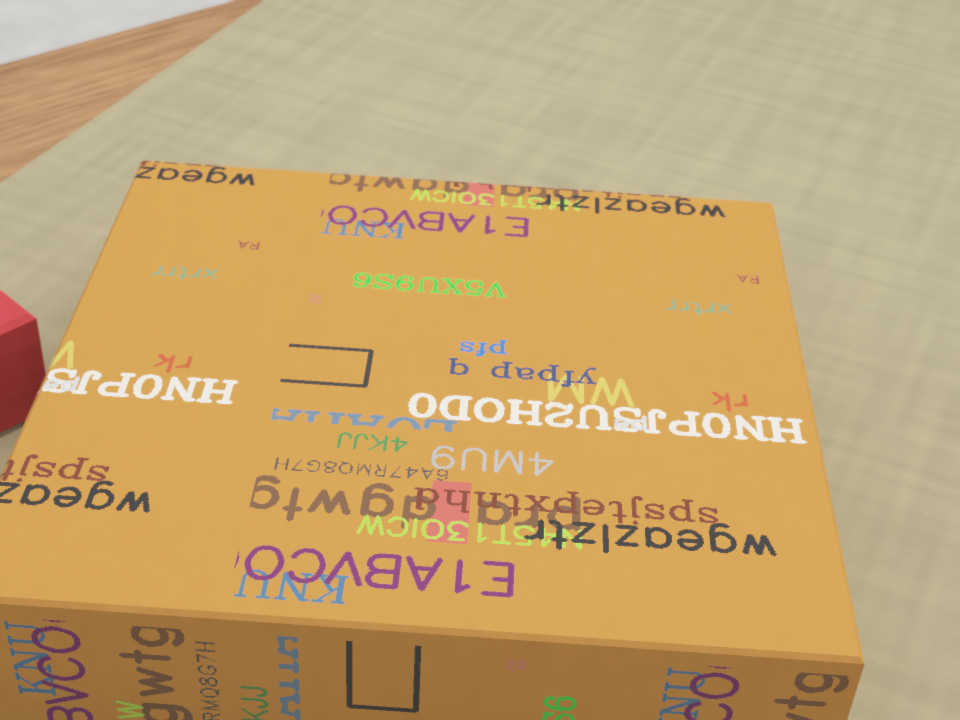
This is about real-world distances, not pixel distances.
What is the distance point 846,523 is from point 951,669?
4.0 cm

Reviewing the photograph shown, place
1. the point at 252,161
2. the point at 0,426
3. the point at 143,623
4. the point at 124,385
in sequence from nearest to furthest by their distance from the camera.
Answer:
1. the point at 143,623
2. the point at 124,385
3. the point at 0,426
4. the point at 252,161

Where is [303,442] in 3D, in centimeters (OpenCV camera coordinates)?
(-3.2, 1.5, 26.8)

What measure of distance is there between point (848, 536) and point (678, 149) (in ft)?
0.507

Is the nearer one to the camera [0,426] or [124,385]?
[124,385]

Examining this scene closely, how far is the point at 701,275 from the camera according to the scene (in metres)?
0.316

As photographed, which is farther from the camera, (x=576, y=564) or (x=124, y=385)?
(x=124, y=385)

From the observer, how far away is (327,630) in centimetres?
23.6

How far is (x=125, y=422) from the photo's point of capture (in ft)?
0.885

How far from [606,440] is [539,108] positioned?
187mm

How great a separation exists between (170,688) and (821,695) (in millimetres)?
106

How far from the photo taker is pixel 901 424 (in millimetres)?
331

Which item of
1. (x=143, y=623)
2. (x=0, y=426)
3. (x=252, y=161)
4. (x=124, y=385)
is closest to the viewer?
(x=143, y=623)

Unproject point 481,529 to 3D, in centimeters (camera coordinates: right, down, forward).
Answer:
(0.0, 2.9, 25.3)

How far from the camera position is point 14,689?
0.248 metres

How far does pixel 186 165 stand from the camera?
341 millimetres

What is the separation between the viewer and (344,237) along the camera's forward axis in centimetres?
32.1

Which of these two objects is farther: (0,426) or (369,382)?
(0,426)

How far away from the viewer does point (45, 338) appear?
0.340 metres

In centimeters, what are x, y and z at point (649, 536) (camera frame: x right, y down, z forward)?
(2.9, 3.0, 25.3)

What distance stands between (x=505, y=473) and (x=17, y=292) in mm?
149

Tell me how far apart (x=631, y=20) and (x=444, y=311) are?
219 millimetres

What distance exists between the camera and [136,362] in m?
0.283
